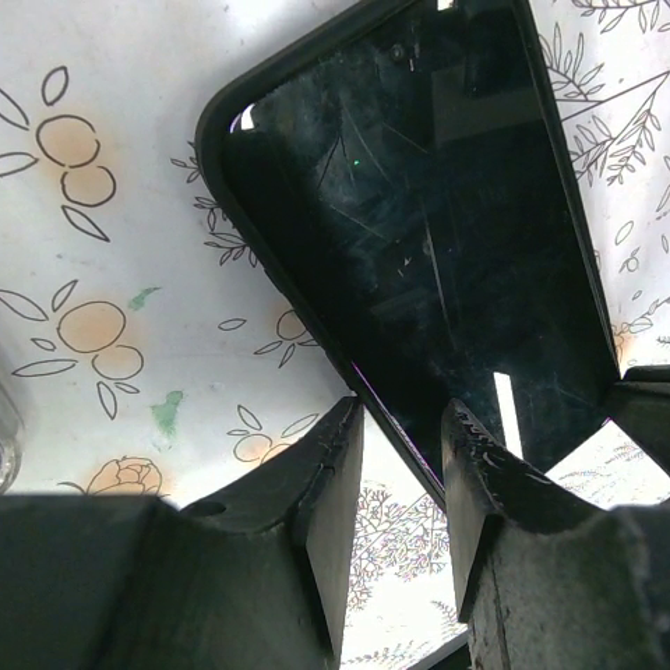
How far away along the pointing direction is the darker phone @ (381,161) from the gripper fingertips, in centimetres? 2.1
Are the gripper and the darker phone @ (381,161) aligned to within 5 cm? Nope.
